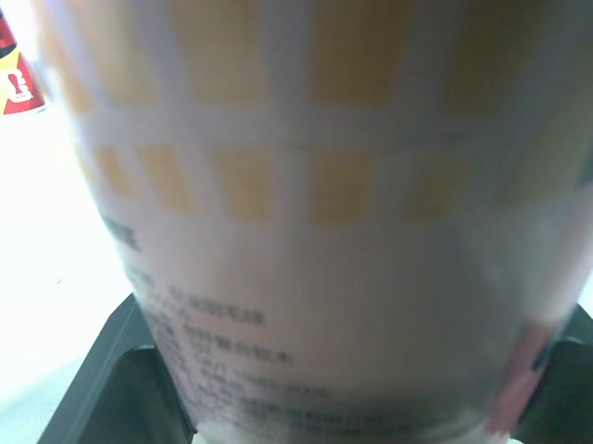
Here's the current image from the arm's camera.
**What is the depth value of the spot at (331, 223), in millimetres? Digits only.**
42

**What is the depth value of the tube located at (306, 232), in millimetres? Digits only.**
43

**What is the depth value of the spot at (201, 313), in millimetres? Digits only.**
52

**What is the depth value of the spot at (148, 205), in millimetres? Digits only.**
47

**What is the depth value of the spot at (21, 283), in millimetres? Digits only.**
162

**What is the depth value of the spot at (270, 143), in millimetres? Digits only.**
39

